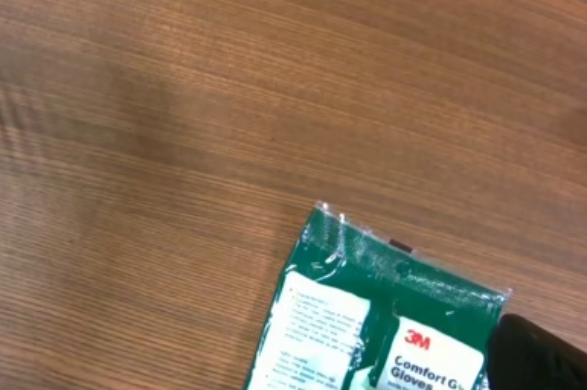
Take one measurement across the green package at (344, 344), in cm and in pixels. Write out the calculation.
Real span ~ 13.3 cm
Edges: (265, 319), (477, 388)
Apparent span = sqrt((477 - 265)**2 + (388 - 319)**2) = 223 px
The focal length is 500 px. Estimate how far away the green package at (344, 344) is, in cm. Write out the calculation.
Distance = focal length * real span / apparent span = 500 * 13.3 / 223 = 29.8 cm
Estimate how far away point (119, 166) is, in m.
0.307
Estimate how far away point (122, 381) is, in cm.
27.2
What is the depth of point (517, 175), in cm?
35.3
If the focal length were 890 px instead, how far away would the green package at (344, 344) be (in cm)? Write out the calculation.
Distance = focal length * real span / apparent span = 890 * 13.3 / 223 = 53.1 cm
